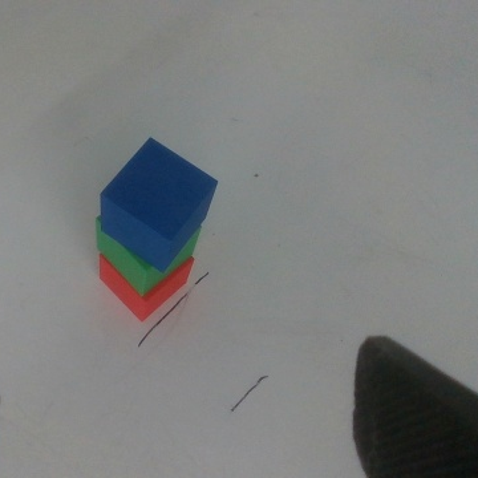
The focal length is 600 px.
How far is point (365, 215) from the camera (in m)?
0.534
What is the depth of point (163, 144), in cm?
56.0
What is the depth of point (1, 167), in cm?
53.7
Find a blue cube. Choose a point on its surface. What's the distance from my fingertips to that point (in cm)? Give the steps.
Where the fingertips would meet: at (177, 396), depth ≈ 11.9 cm
Blue cube: at (159, 193), depth ≈ 34.9 cm
Forward = object depth - fingertip depth = 34.9 - 11.9 = 23.0 cm
Right of the fingertips ≈ -0.3 cm
Down from the fingertips ≈ -5.8 cm
Straight-line distance = √(forward² + right² + down²) = √(23.0² + (-0.3)² + (-5.8)²) = 23.7 cm
